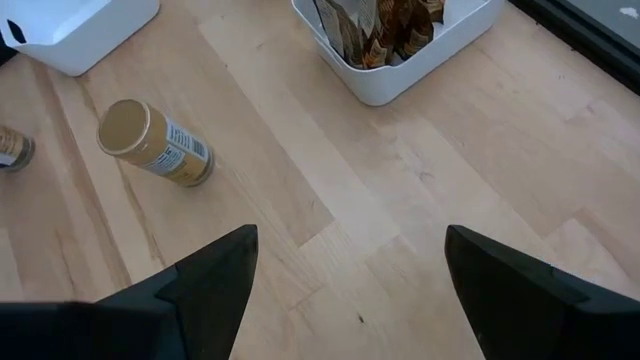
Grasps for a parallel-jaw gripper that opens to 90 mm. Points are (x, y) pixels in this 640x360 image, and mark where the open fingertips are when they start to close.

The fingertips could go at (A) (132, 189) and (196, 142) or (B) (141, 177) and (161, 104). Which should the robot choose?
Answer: B

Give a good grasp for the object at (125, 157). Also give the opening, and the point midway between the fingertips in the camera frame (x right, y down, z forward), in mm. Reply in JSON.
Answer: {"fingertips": [[124, 173], [167, 105]], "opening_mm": 79, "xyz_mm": [-174, -43, 319]}

